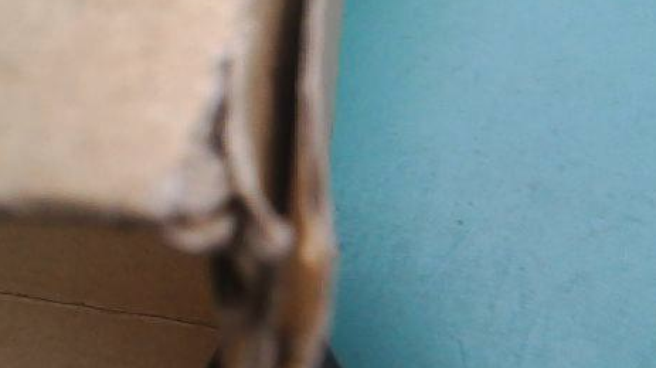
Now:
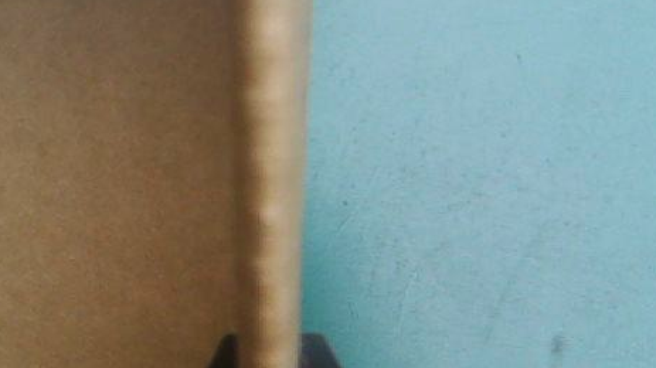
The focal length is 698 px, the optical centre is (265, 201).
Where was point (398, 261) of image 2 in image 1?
[524, 292]
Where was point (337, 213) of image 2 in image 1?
[452, 231]
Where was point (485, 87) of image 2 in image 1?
[641, 93]
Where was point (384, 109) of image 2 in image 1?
[514, 116]
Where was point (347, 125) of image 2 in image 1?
[469, 132]
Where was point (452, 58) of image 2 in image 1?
[601, 60]
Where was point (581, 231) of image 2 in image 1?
out of view
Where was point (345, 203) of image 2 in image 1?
[461, 220]
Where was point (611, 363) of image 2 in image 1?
out of view
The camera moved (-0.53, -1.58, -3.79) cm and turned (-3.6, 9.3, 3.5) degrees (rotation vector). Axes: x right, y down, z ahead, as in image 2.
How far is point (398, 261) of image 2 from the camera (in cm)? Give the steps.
Match in image 1: (524, 292)
Lens distortion: small
With the camera's turn undone = (524, 292) rotated by (3.6, -9.3, -3.5) degrees = (404, 233)
Parallax in y = 233 - 261 = -28 px
Pixels from centre = 233 - 201 = 32 px
Depth = (focal length * move down - pixels from centre * move ahead) / parallax = (698 * (-1.58) - 32 * (-3.79)) / (-28) = (-1102.84 - (-121.28)) / (-28) = -981.56 / (-28) = 35.1 cm
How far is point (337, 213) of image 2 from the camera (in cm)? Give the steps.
Match in image 1: (452, 231)
Lens distortion: small
With the camera's turn undone = (452, 231) rotated by (3.6, -9.3, -3.5) degrees = (335, 179)
Parallax in y = 179 - 213 = -34 px
Pixels from centre = 179 - 201 = -22 px
Depth = (focal length * move down - pixels from centre * move ahead) / parallax = (698 * (-1.58) - (-22) * (-3.79)) / (-34) = (-1102.84 - 83.38) / (-34) = -1186.22 / (-34) = 34.9 cm
